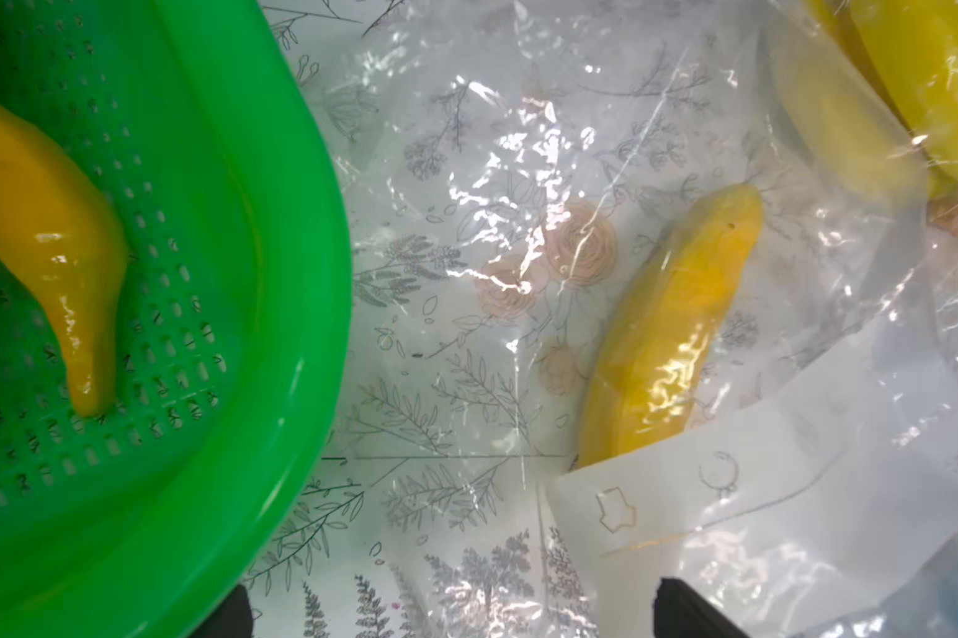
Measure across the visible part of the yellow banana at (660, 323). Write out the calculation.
True size ~ 3.7 cm
Opposite edges: (618, 307), (710, 342)
Size in pixels = sqrt((710 - 618)**2 + (342 - 307)**2) = 98 px
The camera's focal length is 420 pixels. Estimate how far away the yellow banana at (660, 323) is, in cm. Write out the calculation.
Depth = focal length * true size / size in pixels = 420 * 3.7 / 98 = 15.9 cm
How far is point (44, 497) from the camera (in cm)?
13.5
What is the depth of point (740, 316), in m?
0.20
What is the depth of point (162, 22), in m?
0.08
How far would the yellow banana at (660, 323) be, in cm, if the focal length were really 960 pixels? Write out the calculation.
Depth = focal length * true size / size in pixels = 960 * 3.7 / 98 = 36.2 cm
